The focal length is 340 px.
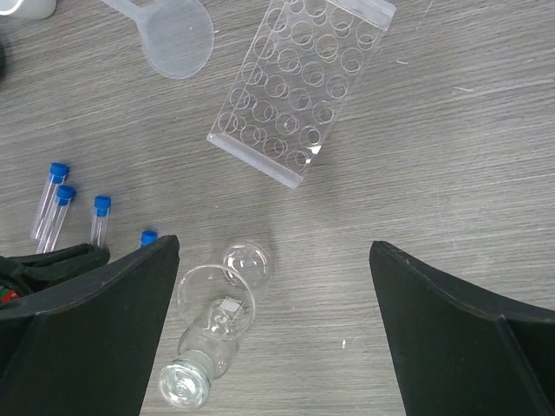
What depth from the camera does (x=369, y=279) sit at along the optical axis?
282 millimetres

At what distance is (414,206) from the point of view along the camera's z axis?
26.3 cm

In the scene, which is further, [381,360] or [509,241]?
[381,360]

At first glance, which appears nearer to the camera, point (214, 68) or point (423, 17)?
point (423, 17)

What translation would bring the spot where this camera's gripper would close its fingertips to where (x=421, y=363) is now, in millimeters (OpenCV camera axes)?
(44, 27, -51)

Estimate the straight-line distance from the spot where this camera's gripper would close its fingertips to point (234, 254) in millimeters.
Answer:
157

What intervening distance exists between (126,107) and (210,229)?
0.129 meters

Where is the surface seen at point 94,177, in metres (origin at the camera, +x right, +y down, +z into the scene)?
(-0.171, -0.028, 0.313)

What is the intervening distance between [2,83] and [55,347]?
1.155 ft

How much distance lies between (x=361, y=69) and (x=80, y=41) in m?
0.238

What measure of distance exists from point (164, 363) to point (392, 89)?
0.328m

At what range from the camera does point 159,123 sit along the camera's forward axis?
29.0cm

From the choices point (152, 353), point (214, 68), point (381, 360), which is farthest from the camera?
point (381, 360)

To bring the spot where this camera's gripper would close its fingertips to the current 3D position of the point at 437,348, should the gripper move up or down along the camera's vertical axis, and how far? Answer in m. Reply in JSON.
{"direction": "down", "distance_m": 0.019}

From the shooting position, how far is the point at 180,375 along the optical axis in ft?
0.747

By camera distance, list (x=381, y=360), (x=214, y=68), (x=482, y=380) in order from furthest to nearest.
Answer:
(x=381, y=360) → (x=214, y=68) → (x=482, y=380)

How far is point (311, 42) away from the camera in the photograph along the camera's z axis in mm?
253

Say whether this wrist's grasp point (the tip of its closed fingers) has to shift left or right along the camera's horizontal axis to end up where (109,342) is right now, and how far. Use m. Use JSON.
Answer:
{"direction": "left", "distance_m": 0.043}

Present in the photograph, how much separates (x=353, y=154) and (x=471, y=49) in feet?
0.351

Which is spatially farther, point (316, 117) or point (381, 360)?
point (381, 360)

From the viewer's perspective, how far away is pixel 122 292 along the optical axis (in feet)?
0.322

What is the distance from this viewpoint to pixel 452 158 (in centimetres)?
25.1

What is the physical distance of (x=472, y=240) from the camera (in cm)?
25.9

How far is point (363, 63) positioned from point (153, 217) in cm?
21.9

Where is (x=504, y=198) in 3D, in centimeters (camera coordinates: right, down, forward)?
(16.7, -0.7, 24.9)

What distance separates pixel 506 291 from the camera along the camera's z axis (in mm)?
262

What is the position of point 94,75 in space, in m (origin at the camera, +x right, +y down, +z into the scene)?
(-0.161, -0.115, 0.293)
